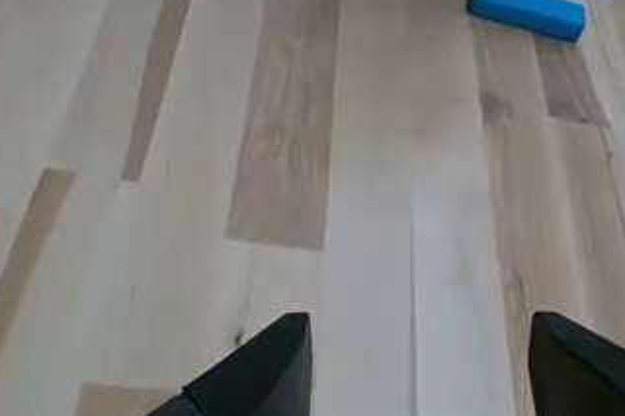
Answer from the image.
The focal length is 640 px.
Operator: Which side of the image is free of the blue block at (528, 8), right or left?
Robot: Left
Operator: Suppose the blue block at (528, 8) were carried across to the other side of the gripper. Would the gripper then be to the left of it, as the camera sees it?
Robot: No
